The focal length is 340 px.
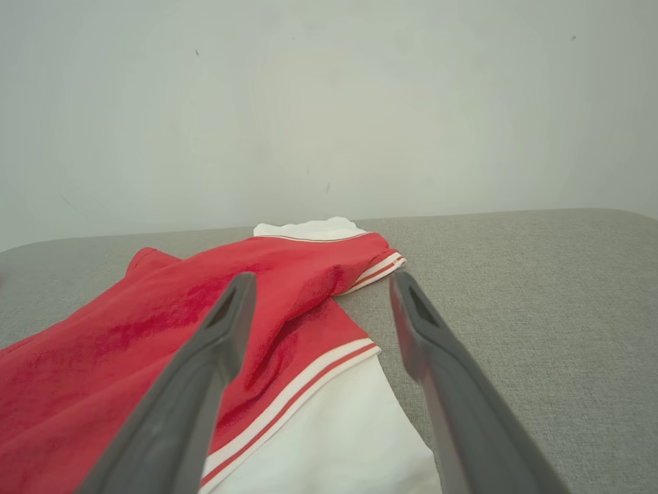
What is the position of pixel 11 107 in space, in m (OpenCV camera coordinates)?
(-0.590, -0.259, 0.606)

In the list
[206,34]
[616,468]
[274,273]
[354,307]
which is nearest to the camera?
[616,468]

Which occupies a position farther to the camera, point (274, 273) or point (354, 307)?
point (274, 273)

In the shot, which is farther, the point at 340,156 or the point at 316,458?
the point at 340,156

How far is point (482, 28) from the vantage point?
447mm

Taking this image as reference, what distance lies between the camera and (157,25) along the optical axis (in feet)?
1.66

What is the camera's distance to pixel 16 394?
0.24m

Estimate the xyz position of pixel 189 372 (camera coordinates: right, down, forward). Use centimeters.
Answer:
(-2.9, 2.6, 7.0)

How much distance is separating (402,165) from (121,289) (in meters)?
0.43

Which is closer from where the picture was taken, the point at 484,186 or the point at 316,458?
the point at 316,458

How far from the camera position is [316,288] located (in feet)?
0.84

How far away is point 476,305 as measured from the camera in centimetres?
26.9

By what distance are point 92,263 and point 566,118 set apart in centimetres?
68.5

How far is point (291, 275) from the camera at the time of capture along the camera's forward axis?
29.1 centimetres

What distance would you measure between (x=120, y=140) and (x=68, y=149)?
12.1 cm

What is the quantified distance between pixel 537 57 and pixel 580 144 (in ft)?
0.49

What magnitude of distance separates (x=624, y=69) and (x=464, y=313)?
46.1 cm

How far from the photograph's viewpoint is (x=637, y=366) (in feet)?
0.68

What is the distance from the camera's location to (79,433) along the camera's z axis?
205mm

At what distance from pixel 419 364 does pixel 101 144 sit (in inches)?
28.60

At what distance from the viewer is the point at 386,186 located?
57.6 cm

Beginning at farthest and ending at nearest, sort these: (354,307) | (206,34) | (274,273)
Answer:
(206,34), (274,273), (354,307)

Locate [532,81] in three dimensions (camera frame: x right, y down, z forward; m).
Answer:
(0.292, -0.237, 0.468)
